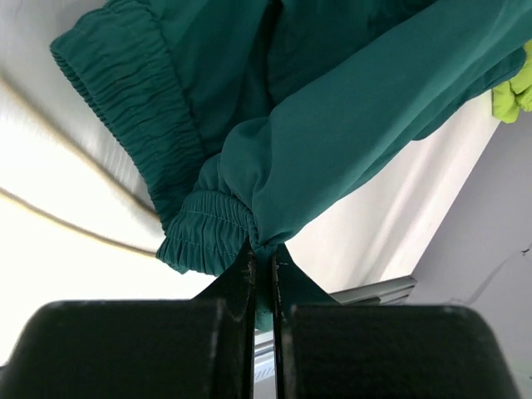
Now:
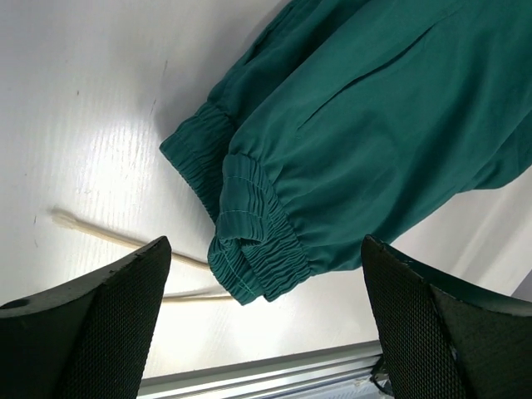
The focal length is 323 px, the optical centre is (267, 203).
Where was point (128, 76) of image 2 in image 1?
out of view
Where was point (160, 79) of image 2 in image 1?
out of view
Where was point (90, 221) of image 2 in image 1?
out of view
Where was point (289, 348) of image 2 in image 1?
hidden
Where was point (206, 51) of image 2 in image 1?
out of view
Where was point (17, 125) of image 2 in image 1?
out of view
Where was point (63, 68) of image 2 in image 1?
out of view
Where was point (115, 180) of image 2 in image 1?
out of view
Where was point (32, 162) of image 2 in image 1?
out of view
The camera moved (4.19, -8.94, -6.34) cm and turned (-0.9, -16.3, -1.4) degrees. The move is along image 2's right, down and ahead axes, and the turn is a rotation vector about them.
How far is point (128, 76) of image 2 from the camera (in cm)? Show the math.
Same point in image 1: out of view, so can't triangulate
Depth ≈ 20.4 cm
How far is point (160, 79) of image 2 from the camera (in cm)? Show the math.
Same point in image 1: out of view, so can't triangulate
Depth ≈ 21.2 cm
